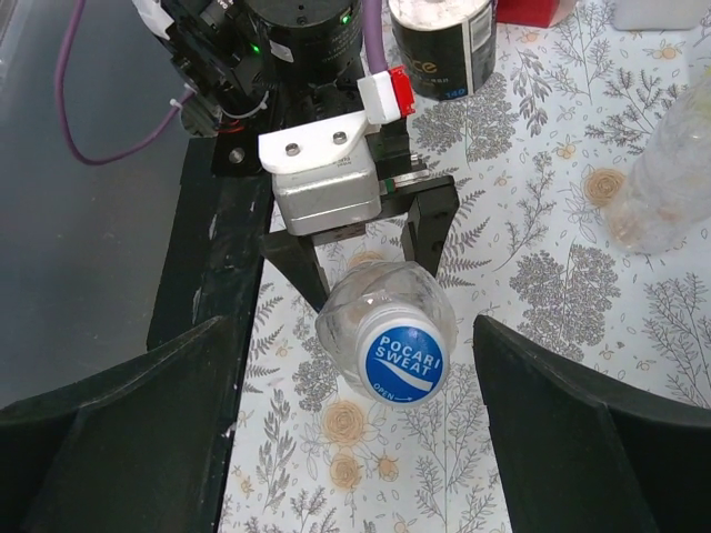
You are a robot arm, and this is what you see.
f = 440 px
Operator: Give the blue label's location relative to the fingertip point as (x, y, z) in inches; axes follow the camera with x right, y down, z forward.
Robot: (0.6, 0.3, -0.5)
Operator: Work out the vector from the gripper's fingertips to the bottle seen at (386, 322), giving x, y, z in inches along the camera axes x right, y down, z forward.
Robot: (0.4, -0.1, -0.4)
